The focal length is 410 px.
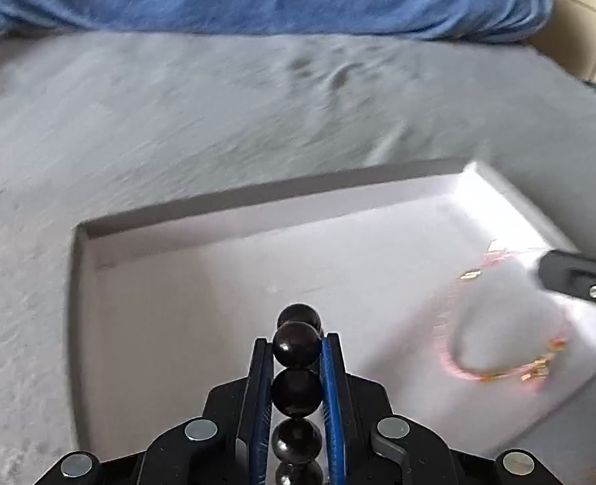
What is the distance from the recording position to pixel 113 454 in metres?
0.148

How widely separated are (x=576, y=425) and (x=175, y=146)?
1.193ft

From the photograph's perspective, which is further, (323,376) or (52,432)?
(52,432)

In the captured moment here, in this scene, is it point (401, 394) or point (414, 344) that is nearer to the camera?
point (401, 394)

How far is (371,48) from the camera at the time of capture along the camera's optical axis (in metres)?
0.639

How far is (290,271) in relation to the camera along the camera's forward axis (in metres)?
0.247

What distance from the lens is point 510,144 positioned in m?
0.422

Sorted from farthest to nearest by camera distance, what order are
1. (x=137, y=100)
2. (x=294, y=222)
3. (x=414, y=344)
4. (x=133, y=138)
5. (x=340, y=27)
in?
(x=340, y=27)
(x=137, y=100)
(x=133, y=138)
(x=294, y=222)
(x=414, y=344)

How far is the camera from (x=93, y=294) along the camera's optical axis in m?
0.208

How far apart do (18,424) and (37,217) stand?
161 mm

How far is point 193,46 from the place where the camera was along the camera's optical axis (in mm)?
574

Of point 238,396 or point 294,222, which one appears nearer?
point 238,396

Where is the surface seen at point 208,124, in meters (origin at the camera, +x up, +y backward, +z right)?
(0.111, -0.370, -0.084)

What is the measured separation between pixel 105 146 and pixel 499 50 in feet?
2.716

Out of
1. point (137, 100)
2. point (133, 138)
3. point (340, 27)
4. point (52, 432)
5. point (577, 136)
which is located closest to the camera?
point (52, 432)

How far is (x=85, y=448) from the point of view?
126 millimetres

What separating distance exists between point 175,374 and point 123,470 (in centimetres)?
12.4

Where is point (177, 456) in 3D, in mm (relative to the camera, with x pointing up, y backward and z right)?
(-40, -67, -23)

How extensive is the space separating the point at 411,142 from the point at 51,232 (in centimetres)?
33.0

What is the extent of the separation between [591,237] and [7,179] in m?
0.527

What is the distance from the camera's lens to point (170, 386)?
7.26 inches

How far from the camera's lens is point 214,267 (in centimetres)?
24.3

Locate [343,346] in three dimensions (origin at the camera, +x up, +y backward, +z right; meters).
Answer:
(-0.055, -0.212, 0.024)
